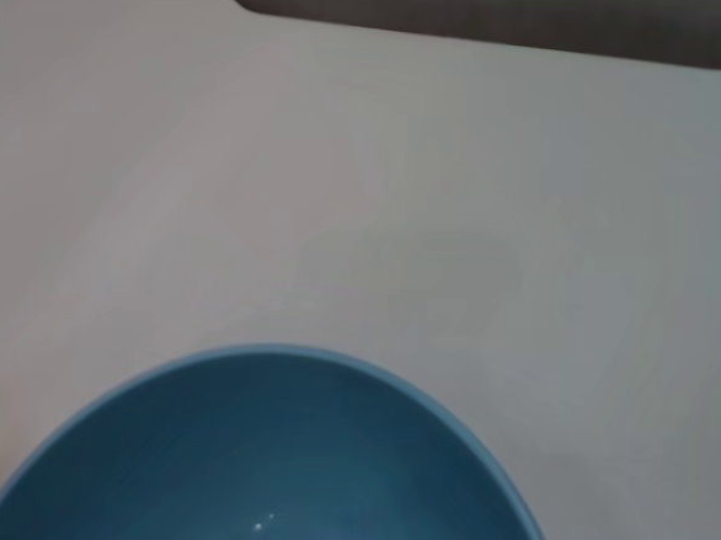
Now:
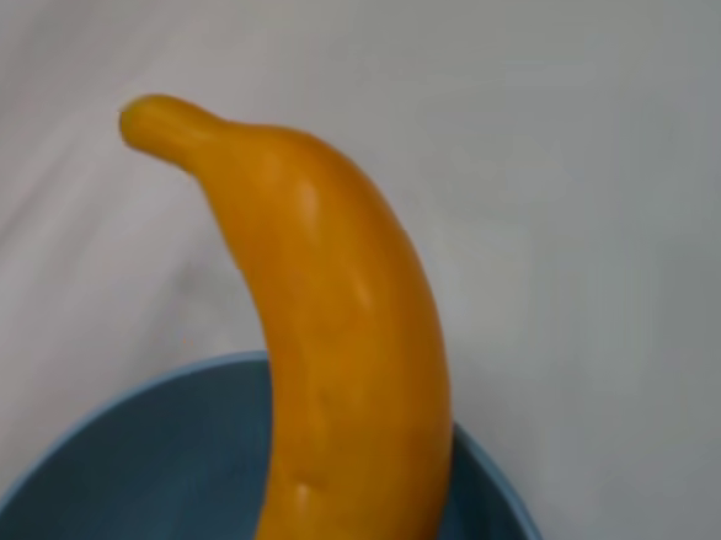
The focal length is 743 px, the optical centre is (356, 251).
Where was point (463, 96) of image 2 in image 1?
[316, 273]
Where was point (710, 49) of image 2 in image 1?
[518, 258]
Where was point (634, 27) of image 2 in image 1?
[461, 231]
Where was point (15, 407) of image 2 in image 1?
out of view
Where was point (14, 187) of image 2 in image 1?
out of view
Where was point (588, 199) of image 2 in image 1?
[410, 379]
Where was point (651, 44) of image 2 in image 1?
[473, 248]
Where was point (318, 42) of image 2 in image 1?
[195, 208]
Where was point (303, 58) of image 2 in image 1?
[179, 221]
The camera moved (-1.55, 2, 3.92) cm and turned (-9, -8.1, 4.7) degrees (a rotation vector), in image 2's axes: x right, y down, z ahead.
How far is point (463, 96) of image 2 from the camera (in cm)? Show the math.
In image 1: (316, 273)
Lens distortion: small
Without the rotation = (316, 273) rotated by (9, 8.1, -4.7) degrees = (419, 155)
Disparity in y = 155 − 96 = 59 px
Pixels from centre = 155 − 251 = -96 px
Depth = (focal length × move down − pixels from centre × move ahead) / disparity = (743 × 2 − (-96) × 3.92) / 59 = (1486 − (-376.32)) / 59 = 1862.32 / 59 = 31.6 cm
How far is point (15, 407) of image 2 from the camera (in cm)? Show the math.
In image 1: out of view, so can't triangulate
Depth by eye ≈ 30.8 cm
